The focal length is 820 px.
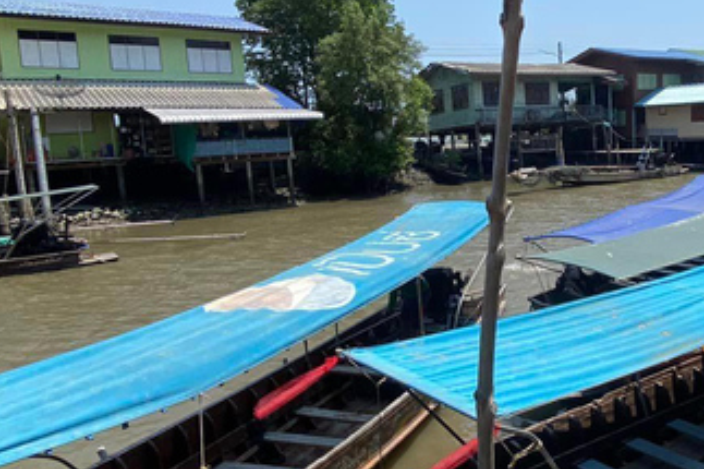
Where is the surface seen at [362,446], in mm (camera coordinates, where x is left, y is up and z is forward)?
(-132, -2080, 7994)

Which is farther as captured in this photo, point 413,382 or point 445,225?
point 445,225

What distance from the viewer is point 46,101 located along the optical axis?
29.1 m

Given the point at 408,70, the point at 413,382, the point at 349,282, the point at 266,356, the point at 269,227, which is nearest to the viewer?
the point at 413,382

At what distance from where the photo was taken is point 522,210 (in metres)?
28.6

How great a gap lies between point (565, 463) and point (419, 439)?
2.33 m

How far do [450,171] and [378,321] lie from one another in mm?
28416

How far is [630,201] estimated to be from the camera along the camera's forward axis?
98.3ft

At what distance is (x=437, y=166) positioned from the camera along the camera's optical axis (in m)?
39.8

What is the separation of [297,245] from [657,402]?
16.9 metres

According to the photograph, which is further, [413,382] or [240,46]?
[240,46]

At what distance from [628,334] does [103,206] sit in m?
27.5

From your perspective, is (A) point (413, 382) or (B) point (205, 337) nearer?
(A) point (413, 382)

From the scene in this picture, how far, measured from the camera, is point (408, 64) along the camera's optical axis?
34.8 m

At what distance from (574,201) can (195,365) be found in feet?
84.5

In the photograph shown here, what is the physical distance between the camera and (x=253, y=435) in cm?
881

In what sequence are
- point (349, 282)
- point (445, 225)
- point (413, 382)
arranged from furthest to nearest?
point (445, 225)
point (349, 282)
point (413, 382)

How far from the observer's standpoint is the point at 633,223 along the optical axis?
47.1 ft

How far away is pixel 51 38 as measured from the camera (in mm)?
31559

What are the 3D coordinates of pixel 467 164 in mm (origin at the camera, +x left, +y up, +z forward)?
(-5855, 3437, 40400)

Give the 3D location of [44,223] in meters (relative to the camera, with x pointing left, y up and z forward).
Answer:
(7.44, 0.19, 22.34)

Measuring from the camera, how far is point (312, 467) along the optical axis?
7.07 m

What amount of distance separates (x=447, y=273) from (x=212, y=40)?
2481 cm
